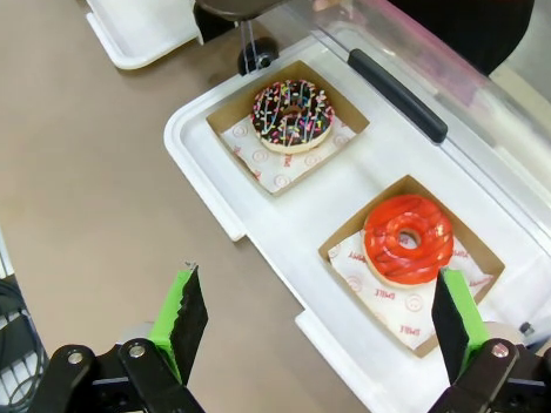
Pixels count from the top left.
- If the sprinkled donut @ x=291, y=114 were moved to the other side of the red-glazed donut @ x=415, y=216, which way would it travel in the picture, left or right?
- Right
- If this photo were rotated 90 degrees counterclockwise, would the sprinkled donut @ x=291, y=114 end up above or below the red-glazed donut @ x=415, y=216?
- Below
